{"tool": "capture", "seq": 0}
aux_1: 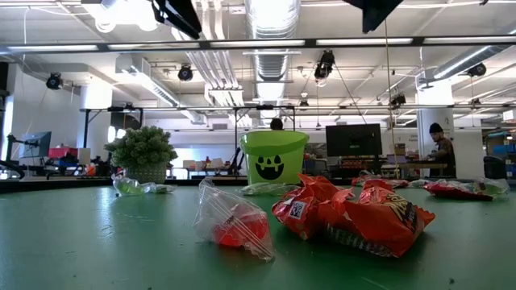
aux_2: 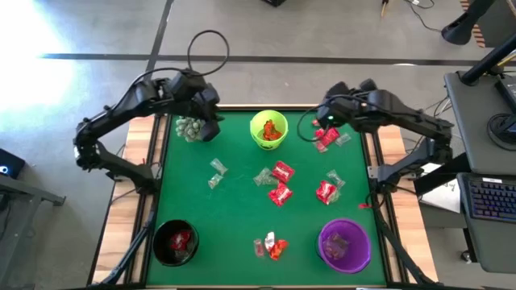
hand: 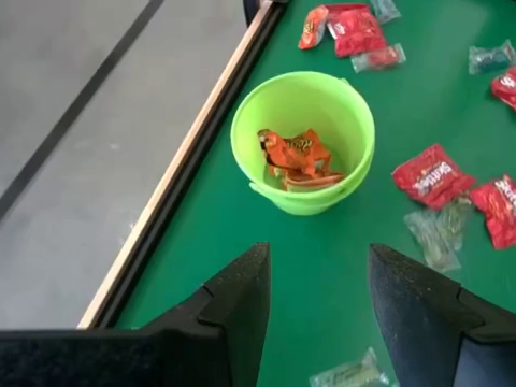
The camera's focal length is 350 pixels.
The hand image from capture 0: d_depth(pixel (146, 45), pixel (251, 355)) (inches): 66.6
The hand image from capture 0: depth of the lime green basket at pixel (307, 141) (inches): 17.2
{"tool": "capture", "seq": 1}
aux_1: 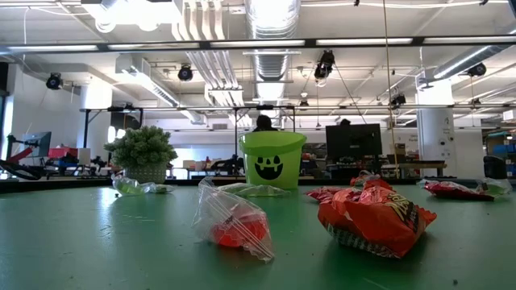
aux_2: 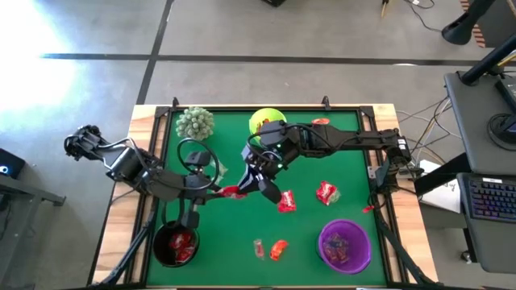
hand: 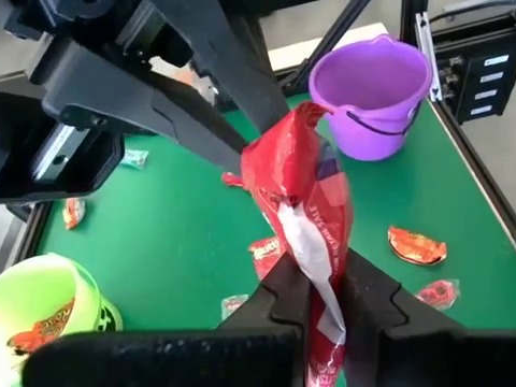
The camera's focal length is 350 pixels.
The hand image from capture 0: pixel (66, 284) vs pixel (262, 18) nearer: pixel (262, 18)
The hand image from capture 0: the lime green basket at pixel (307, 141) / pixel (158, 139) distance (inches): 47.9
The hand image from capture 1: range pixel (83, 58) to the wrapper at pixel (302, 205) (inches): 3.5
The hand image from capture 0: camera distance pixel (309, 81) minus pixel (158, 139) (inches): -45.5
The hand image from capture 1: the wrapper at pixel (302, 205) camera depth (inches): 3.2
